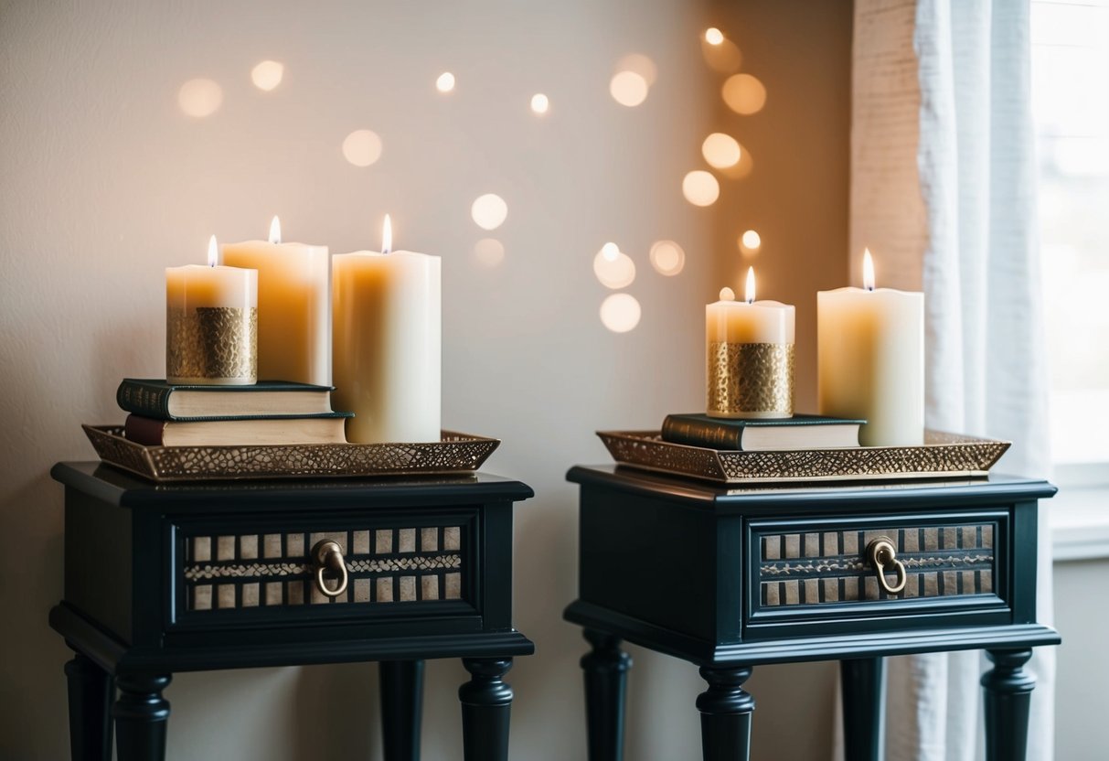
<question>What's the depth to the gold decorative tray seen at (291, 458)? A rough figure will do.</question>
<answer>1.5 m.</answer>
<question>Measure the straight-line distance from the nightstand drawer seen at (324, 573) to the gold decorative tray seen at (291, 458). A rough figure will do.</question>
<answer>0.1 m.</answer>
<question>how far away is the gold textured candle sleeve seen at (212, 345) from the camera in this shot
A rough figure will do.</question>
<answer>1.6 m.</answer>
